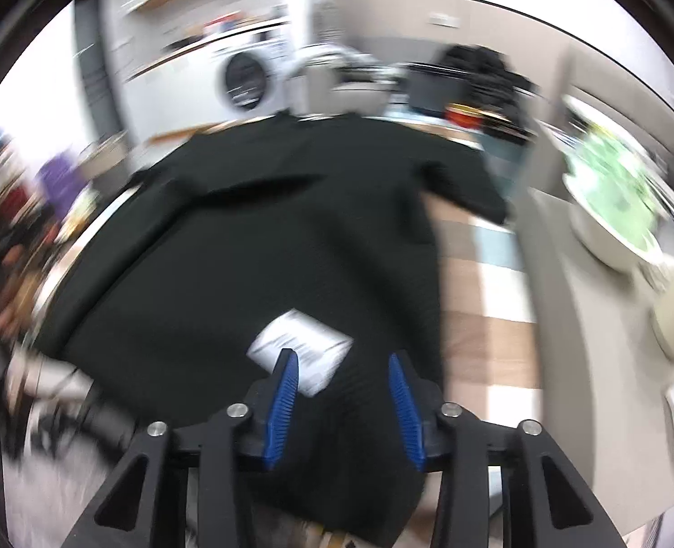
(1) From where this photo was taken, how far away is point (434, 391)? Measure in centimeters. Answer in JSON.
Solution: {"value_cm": 8.6}
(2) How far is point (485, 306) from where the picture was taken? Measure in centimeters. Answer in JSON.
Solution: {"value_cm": 22.8}
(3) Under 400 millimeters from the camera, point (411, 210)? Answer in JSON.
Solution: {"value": true}
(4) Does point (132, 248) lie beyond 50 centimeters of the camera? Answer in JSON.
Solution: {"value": false}
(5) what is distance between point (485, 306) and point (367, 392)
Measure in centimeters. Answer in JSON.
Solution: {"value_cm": 13.8}
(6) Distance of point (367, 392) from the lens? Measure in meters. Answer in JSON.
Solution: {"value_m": 0.173}
